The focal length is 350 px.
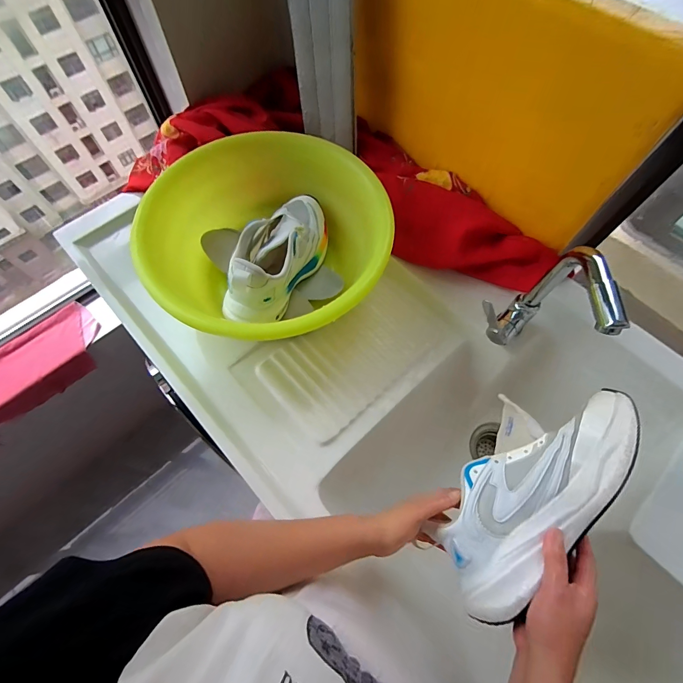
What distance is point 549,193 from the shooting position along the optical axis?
0.575 m

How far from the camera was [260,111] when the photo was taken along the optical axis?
70.0cm

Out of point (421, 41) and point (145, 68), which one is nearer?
point (421, 41)

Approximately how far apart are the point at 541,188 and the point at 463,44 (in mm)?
247

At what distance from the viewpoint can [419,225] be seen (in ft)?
2.073

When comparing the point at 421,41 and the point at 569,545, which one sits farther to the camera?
the point at 421,41

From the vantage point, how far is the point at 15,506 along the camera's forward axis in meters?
1.270

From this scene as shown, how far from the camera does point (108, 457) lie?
4.921 ft

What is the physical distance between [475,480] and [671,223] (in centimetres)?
118.2

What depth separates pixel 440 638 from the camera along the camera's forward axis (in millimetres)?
486

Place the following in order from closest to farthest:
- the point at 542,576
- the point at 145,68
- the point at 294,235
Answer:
the point at 542,576
the point at 294,235
the point at 145,68

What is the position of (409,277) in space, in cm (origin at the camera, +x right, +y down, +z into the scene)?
(12.6, -11.9, 65.4)

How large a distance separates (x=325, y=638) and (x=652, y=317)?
4.244ft

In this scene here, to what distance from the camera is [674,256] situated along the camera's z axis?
44.00 inches

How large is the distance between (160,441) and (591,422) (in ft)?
5.883

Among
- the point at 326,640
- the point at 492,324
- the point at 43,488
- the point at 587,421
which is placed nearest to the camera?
the point at 326,640

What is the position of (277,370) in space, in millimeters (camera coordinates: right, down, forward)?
(-111, 50, 591)

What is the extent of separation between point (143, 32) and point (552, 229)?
0.891m

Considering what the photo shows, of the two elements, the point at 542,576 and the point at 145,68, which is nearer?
the point at 542,576

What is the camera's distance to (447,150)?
658 millimetres

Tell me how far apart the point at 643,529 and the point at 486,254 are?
1.673 ft

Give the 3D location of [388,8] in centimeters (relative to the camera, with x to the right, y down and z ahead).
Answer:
(7.1, -51.5, 54.9)

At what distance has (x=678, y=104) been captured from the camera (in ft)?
1.301
